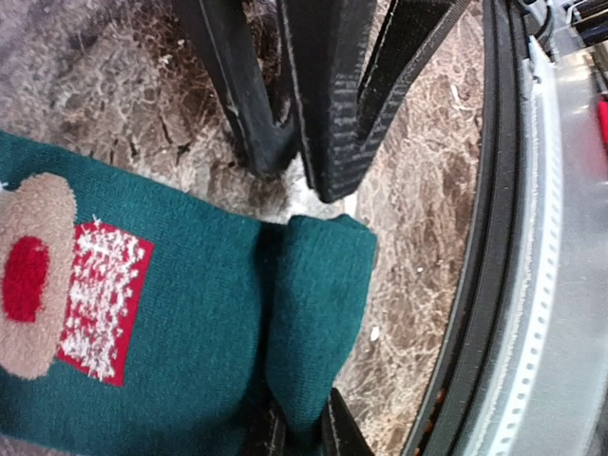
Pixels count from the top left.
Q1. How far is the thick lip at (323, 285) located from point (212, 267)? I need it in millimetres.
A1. Estimated: 30 millimetres.

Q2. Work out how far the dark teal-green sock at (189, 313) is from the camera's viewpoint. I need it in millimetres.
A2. Somewhere near 81 millimetres.

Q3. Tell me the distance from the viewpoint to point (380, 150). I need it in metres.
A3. It's roughly 0.125 metres from the lens.

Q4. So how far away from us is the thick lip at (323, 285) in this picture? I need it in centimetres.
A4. Approximately 8.2 centimetres.

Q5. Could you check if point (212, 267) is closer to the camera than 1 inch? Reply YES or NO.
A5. NO

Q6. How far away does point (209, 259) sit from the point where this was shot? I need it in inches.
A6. 3.4 inches from the camera.

